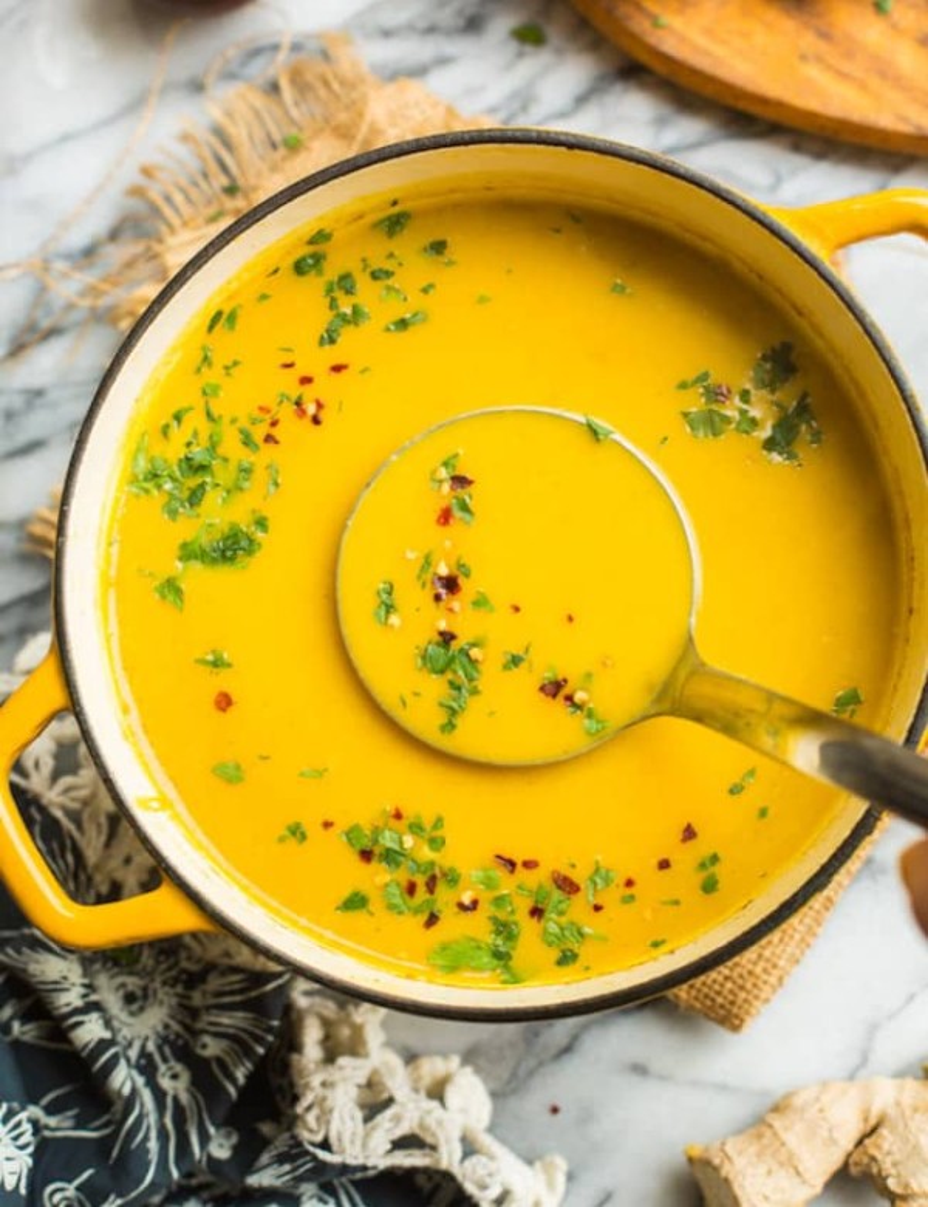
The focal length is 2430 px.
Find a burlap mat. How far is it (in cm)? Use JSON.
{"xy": [235, 183], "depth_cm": 76.1}
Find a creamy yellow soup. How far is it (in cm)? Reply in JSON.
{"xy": [282, 588], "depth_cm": 69.7}
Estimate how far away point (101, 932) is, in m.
0.660
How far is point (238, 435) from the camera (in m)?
0.696
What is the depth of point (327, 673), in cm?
69.6
